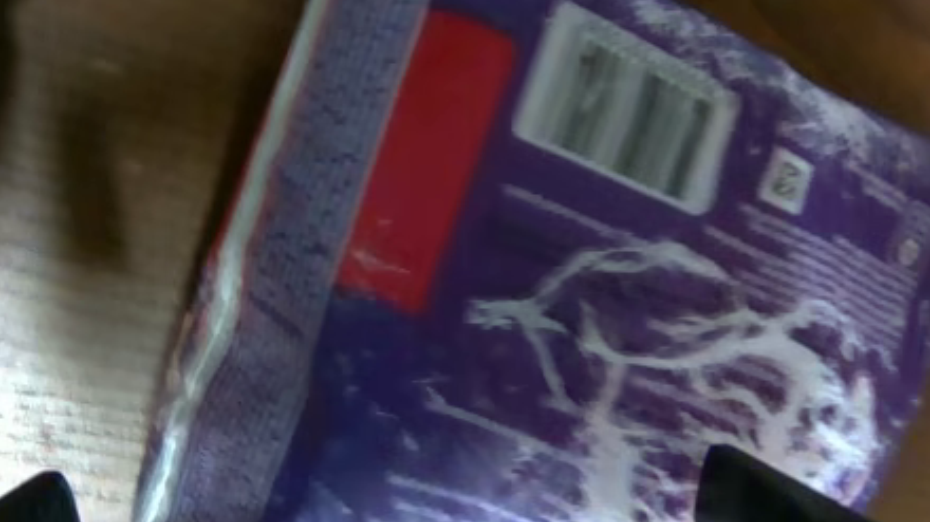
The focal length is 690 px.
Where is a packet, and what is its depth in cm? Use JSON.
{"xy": [594, 256], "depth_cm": 9.4}
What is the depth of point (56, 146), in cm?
12.5
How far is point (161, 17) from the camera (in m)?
0.125
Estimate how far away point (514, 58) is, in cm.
8.6
